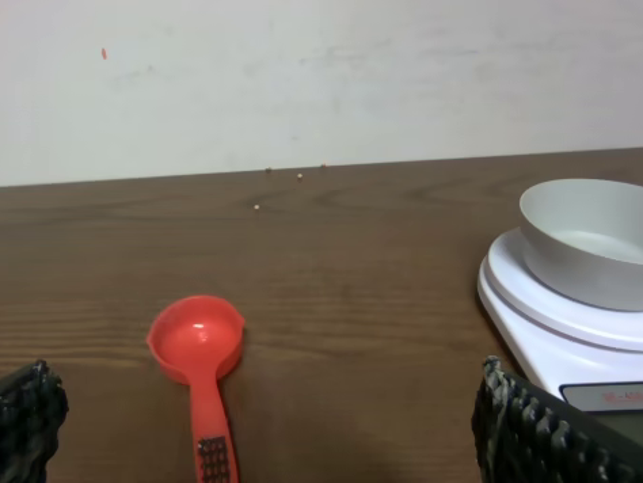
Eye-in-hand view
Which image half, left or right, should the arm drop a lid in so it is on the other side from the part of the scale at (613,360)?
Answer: left
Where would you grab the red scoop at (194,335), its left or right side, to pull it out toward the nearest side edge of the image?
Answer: left
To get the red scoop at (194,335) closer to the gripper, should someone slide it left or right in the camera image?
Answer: right
